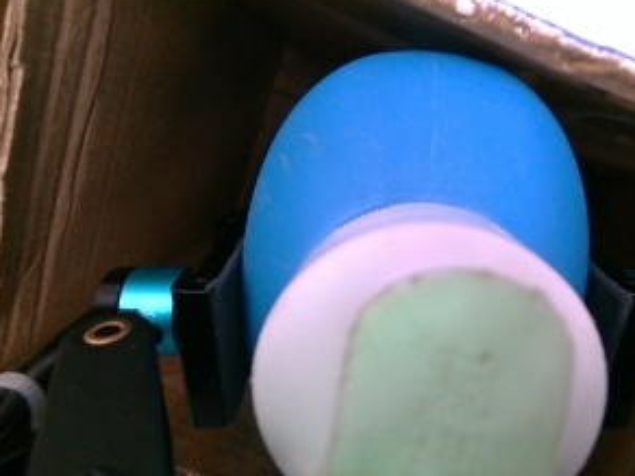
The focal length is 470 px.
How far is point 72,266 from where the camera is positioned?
4.40 inches

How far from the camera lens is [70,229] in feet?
0.345

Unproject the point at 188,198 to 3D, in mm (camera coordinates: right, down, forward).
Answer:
(-45, -14, 170)

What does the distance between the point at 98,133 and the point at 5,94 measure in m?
0.028

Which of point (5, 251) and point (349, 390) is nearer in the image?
point (349, 390)

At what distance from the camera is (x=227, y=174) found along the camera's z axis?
0.206 m

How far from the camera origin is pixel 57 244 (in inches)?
4.04

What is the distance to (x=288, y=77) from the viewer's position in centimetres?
22.2

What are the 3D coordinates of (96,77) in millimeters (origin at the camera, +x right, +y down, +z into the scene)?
(-43, -32, 95)

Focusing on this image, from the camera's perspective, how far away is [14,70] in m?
0.075

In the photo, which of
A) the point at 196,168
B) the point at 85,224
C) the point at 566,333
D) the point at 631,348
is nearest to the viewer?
the point at 566,333

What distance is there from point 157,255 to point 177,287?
0.087 meters

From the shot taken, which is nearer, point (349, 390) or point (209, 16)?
point (349, 390)

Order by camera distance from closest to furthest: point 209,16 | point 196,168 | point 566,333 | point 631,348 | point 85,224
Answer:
1. point 566,333
2. point 631,348
3. point 85,224
4. point 209,16
5. point 196,168

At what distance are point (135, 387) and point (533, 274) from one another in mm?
52

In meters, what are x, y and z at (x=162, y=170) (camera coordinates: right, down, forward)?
(-0.045, -0.020, 0.140)

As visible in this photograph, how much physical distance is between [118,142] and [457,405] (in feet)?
0.307

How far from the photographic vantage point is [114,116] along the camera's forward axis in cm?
10.6

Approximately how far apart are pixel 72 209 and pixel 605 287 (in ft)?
0.346

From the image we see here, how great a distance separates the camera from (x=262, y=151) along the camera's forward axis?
232 millimetres

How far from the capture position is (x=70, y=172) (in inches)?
3.86

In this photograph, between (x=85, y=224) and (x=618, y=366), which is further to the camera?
(x=85, y=224)

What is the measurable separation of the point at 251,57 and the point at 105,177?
0.090 m
